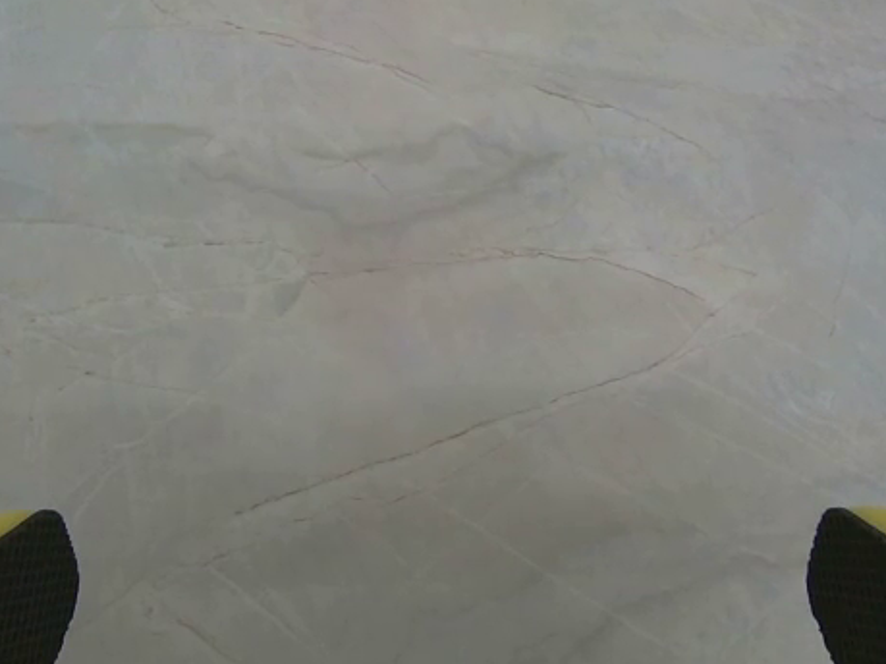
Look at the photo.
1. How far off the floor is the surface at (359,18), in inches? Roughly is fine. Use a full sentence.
Relative to the floor, the height of the surface at (359,18) is 0 inches.
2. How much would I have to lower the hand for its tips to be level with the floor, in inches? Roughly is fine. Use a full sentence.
To bring its tips level with the floor, the hand must descend 2 inches.
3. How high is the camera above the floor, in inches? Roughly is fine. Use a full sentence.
The lens's height over the floor is 6 inches.
